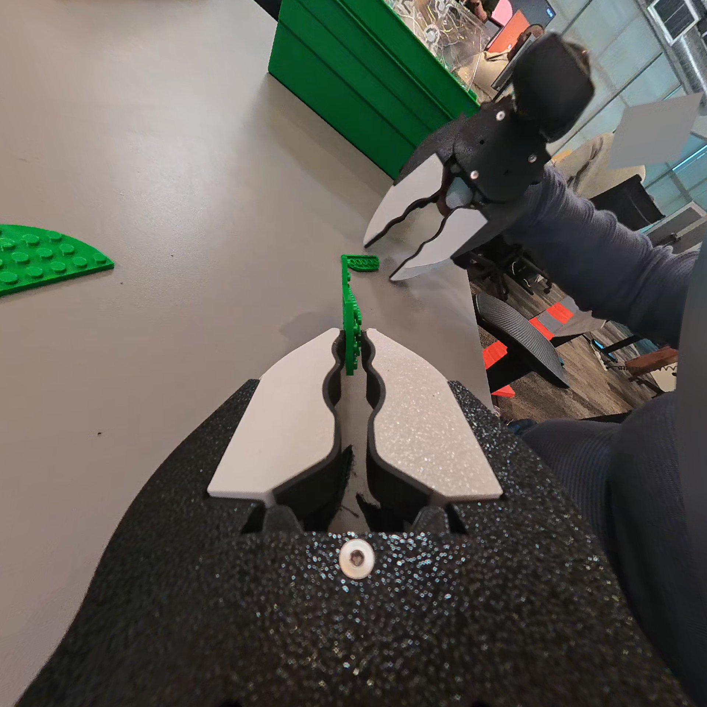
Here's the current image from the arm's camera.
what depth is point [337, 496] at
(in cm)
15.2 centimetres, roughly.
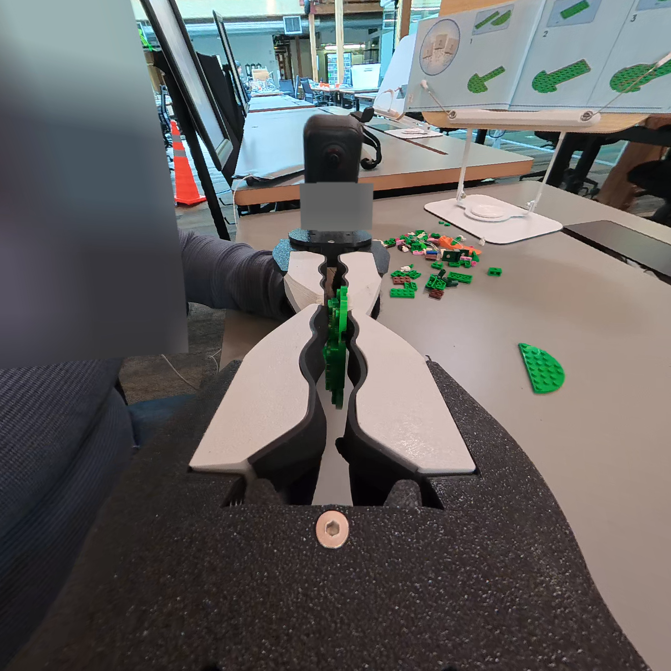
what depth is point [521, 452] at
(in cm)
6.7 centimetres, roughly.
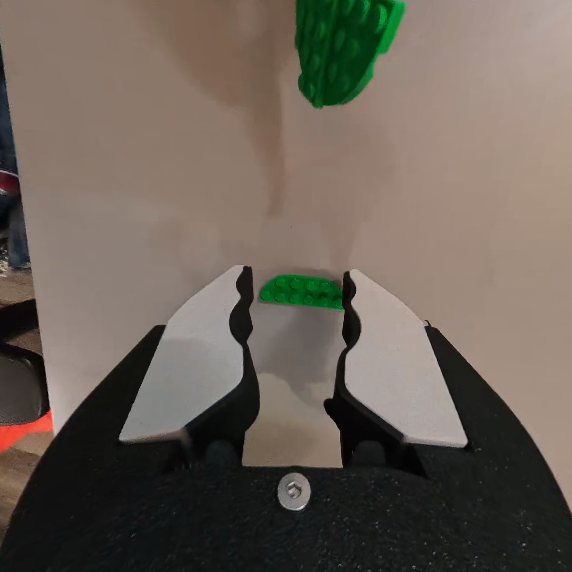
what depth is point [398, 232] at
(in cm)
14.2 centimetres, roughly.
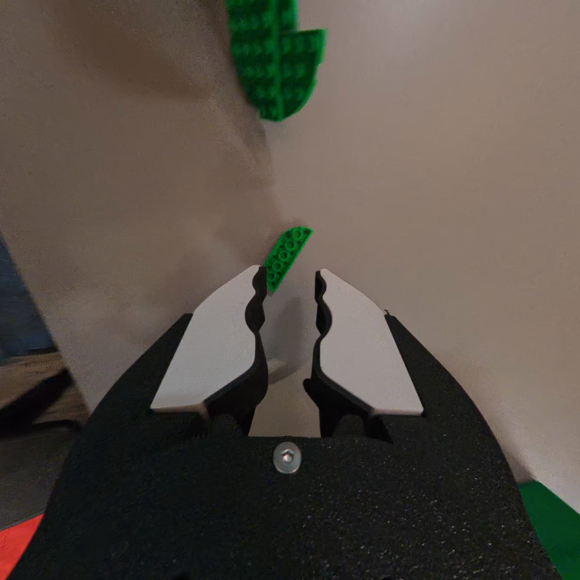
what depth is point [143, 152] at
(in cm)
14.3 centimetres, roughly.
